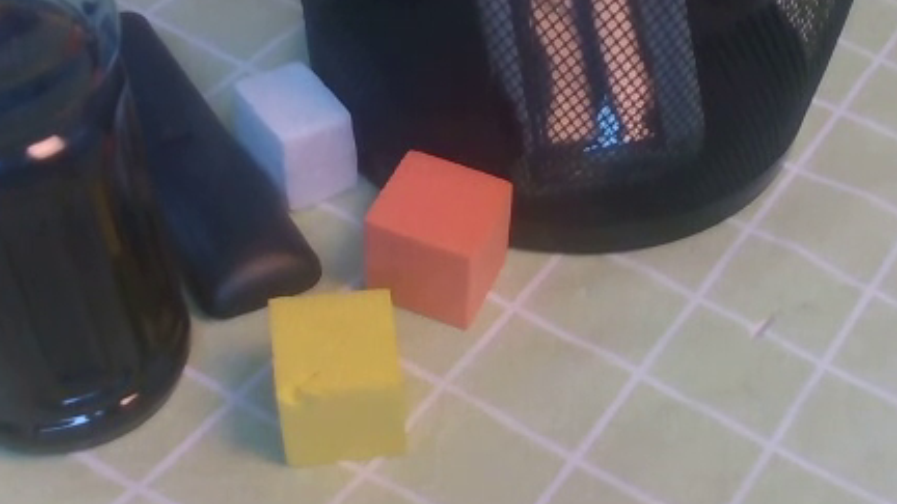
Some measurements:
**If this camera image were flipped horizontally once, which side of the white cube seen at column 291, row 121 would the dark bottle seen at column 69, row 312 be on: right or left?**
right

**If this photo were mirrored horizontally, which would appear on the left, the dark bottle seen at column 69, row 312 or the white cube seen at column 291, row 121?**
the white cube

